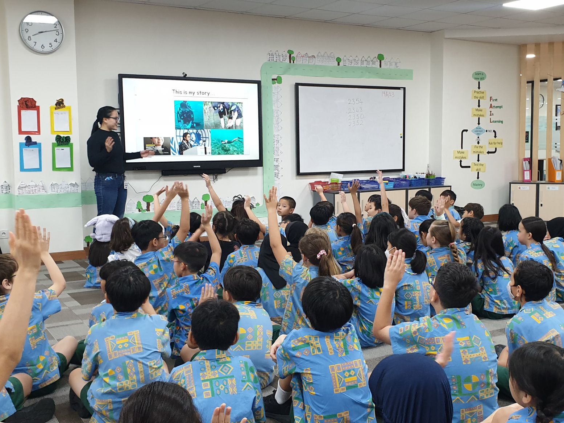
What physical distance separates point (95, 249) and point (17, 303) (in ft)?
12.1

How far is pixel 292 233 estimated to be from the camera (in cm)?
424

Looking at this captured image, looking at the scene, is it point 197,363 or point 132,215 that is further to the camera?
point 132,215

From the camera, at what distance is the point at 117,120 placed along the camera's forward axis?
6.19 metres

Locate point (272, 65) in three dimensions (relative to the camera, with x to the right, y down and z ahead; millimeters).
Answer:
(-113, -1835, 7594)

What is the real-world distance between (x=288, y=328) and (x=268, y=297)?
553mm

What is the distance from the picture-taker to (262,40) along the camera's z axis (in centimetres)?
751

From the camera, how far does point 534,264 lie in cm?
254

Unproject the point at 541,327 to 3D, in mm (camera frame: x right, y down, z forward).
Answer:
(1064, 473, 2429)

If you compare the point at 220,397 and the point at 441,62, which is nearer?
the point at 220,397

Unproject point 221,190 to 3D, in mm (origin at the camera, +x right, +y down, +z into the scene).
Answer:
(-737, -263, 7453)

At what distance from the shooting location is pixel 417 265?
336 centimetres

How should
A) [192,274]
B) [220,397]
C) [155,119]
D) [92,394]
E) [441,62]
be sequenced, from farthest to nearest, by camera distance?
[441,62], [155,119], [192,274], [92,394], [220,397]

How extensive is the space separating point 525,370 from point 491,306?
2.70m

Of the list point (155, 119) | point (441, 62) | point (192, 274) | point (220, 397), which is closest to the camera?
point (220, 397)

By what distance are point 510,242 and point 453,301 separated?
8.73 ft

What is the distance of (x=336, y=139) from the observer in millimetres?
8116

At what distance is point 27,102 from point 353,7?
3710 millimetres

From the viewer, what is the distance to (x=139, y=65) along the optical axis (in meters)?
6.80

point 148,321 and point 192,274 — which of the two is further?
point 192,274

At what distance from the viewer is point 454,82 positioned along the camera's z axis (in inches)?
344

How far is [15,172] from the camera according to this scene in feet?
20.3

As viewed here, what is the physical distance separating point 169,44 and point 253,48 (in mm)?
1060
